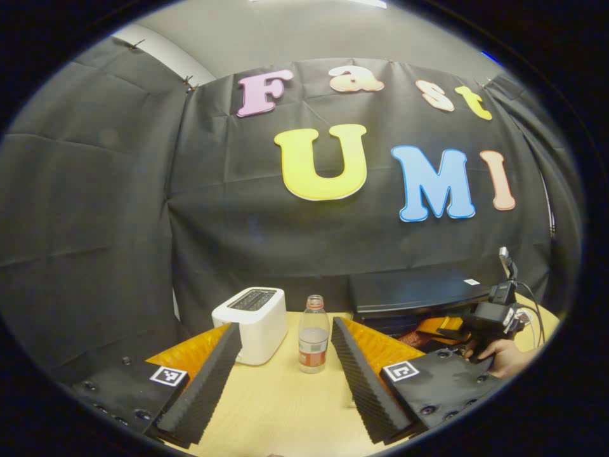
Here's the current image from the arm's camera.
Between the white toaster at 250,324 and point 207,116, the nearer to the camera turns out to be the white toaster at 250,324.
Point 169,183 appears at a camera distance of seventy-three centimetres.
The oven at 413,293 lies at a distance from the white toaster at 250,324 of about thirty-six centimetres.
Between point 137,105 and the oven at 413,293, the nearer to the camera turns out to be the oven at 413,293.
The distance from the camera to point 216,343 is ten centimetres.
For point 276,221 versus point 372,352, closer to the camera is point 372,352.
The direct distance between point 312,86 and point 137,105 works out to eighty centimetres.
Point 312,86 lies at roughly seventy centimetres from the camera.
